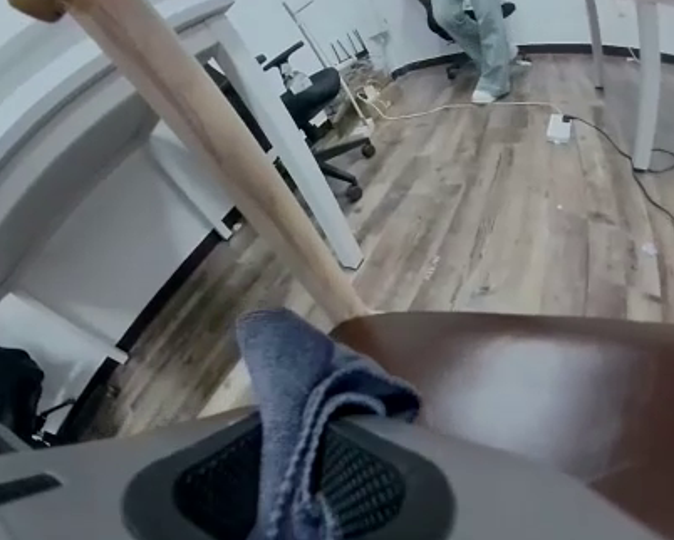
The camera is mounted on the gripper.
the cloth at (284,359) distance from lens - 0.09 metres
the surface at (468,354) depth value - 0.13 metres
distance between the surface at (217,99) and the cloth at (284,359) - 0.11 metres
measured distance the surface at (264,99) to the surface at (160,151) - 0.97 metres
